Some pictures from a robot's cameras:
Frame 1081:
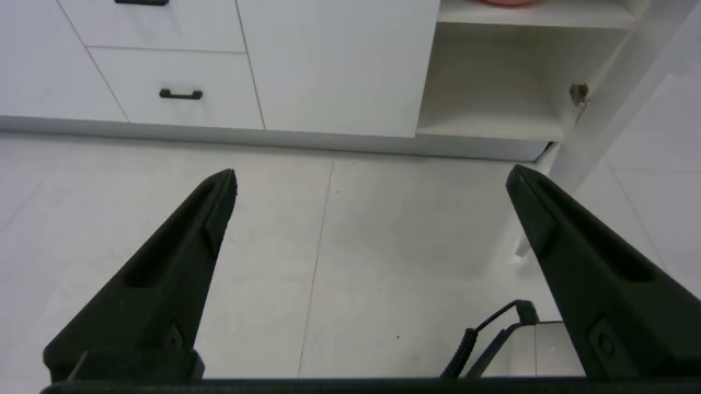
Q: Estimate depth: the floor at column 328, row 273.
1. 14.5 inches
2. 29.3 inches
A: 2. 29.3 inches
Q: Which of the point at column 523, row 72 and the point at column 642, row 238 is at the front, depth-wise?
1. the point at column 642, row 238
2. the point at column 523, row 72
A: 1. the point at column 642, row 238
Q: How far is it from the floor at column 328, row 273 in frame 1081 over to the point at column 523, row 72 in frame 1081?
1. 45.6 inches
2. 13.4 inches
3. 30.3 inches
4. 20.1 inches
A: 3. 30.3 inches
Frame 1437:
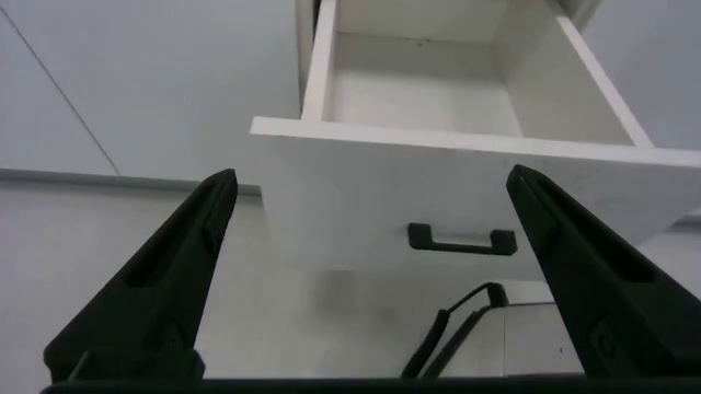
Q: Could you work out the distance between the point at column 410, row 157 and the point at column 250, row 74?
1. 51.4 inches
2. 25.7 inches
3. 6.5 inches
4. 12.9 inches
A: 4. 12.9 inches
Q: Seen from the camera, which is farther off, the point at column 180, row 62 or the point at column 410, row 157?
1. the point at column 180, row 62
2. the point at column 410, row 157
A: 1. the point at column 180, row 62
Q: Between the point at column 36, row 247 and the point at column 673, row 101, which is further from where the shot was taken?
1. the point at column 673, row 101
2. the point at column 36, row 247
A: 2. the point at column 36, row 247
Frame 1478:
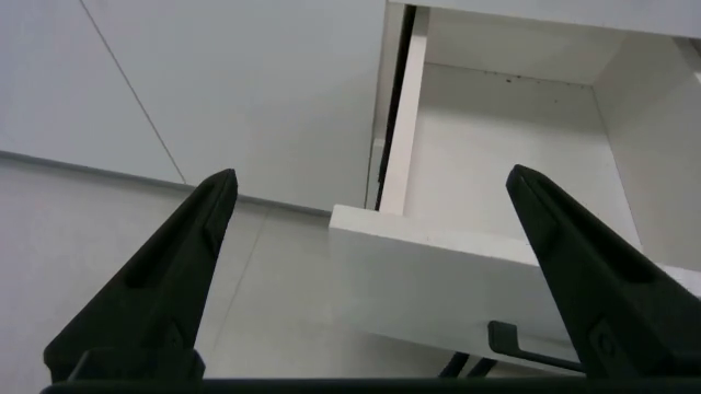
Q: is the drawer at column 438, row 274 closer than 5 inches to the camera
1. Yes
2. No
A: 2. No
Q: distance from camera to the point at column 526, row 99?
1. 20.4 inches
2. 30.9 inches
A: 1. 20.4 inches
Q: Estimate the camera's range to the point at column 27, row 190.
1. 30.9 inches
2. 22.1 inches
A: 1. 30.9 inches
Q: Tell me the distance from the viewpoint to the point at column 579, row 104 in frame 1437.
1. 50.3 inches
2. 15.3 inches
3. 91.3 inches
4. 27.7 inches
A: 2. 15.3 inches
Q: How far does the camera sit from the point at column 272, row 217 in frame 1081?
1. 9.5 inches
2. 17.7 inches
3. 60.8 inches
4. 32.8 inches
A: 4. 32.8 inches
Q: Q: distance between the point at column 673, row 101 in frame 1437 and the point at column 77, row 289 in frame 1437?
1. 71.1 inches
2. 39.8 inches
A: 2. 39.8 inches
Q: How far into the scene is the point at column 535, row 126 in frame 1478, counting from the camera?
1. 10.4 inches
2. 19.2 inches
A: 2. 19.2 inches
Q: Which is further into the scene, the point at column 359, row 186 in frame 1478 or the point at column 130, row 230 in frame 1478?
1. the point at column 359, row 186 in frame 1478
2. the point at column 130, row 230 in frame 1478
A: 2. the point at column 130, row 230 in frame 1478
